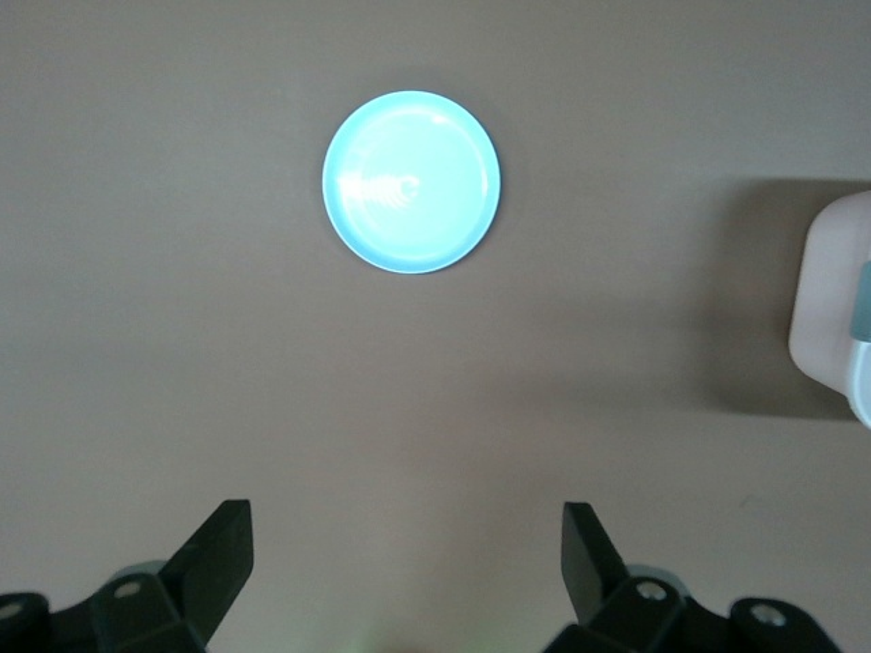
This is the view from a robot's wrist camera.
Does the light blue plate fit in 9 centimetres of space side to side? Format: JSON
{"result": false}
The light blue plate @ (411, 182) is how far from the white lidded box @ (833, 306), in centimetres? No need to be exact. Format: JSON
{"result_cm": 42}
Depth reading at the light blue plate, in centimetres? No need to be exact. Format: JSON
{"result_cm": 56}
